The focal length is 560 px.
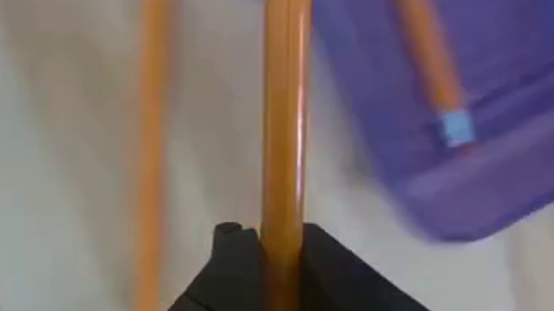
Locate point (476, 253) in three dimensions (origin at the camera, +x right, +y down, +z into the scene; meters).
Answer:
(0.081, 0.041, 0.240)

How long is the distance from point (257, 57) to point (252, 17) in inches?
0.54

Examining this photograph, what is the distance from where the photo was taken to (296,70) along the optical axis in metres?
0.089

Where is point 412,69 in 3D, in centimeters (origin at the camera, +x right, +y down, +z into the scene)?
(4.9, -3.2, 20.9)

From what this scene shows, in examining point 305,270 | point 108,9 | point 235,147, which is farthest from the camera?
point 235,147

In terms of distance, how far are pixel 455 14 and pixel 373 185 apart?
0.069 metres

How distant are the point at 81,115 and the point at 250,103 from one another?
60mm

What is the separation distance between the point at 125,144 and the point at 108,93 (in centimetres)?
1.9

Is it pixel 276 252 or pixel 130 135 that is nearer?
pixel 276 252

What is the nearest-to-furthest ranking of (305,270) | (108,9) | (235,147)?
(305,270)
(108,9)
(235,147)

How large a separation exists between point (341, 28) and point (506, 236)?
115mm

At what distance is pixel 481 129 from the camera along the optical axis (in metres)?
0.221

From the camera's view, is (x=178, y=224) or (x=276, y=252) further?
(x=178, y=224)

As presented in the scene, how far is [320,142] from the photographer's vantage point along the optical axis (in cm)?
21.1

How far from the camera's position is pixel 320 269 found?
0.085 meters

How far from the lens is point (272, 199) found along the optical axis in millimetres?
92

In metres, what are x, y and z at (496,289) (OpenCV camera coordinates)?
(0.092, 0.057, 0.247)

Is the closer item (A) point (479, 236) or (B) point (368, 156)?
(A) point (479, 236)

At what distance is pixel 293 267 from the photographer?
9.0cm

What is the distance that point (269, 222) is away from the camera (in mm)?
93

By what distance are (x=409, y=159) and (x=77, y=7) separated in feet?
0.430

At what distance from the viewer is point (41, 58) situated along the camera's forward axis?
0.179 m

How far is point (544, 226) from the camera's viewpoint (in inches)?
9.61
